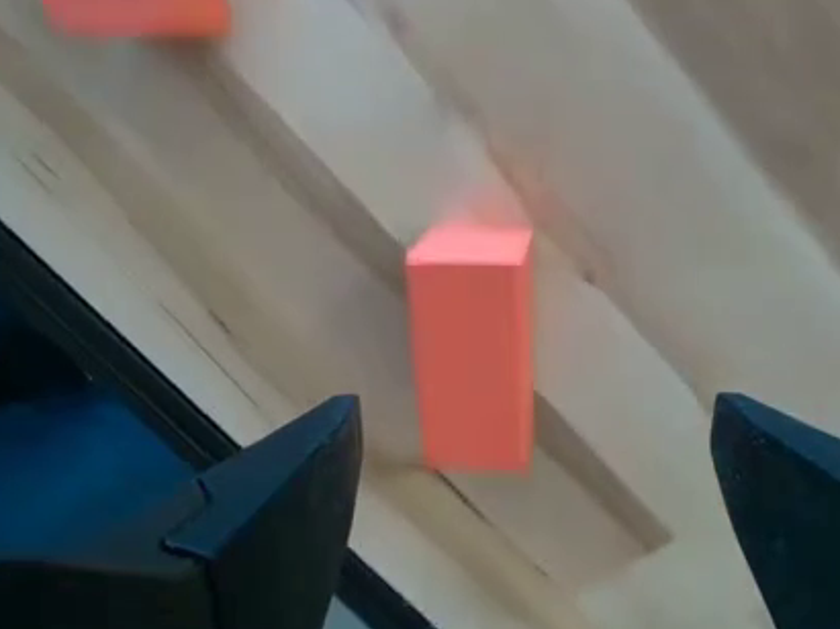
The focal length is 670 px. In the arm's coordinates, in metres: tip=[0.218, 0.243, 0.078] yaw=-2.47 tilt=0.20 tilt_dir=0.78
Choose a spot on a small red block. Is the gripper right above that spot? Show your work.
Small red block: at (469, 348)
Spot straight below the gripper: (579, 263)
Error right in the image ≈ -0.025 m
Error up in the image ≈ -0.014 m
Image right, in the arm's axes = (cos(yaw), sin(yaw)) = (cos(-2.47), sin(-2.47)) = (-0.783, -0.622)
Image up, in the arm's axes = (-sin(yaw), cos(yaw)) = (0.622, -0.783)
Move = error right * image right + error up * image up = -0.025 * (-0.783, -0.622) + (-0.014) * (0.622, -0.783) = (0.011, 0.027) m
Goal = tip + move = (0.218, 0.243) + (0.011, 0.027) = (0.229, 0.270) m
Length of the move = sqrt(0.011^2 + 0.027^2) = 0.029 m
Lined up (within 0.02 m)? 0.029 >= 0.02, so no
